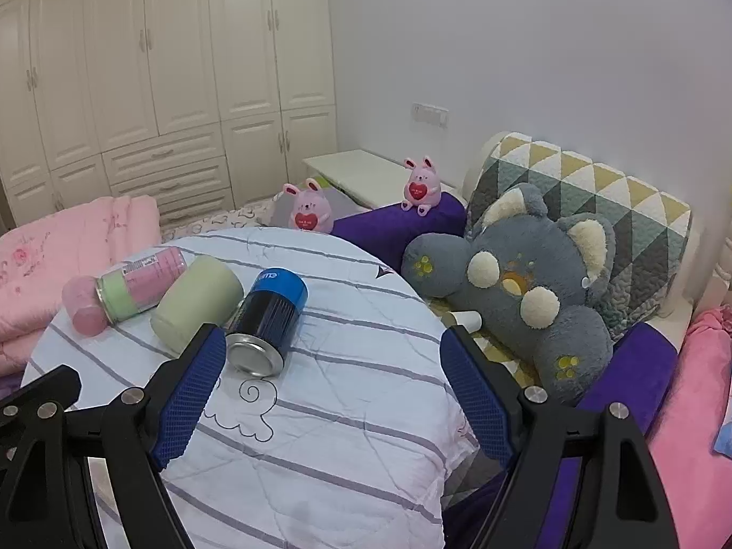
Looking at the black-and-blue cooling-towel can at (263, 321), how wide is it in inches? -> ~2.3in
What is the distance between the camera and the pink quilt at (112, 230) in inches? -> ~42.7in
Now determine: the black-and-blue cooling-towel can at (263, 321) or the grey plush toy at (533, 273), which is farther from the camera? -> The grey plush toy
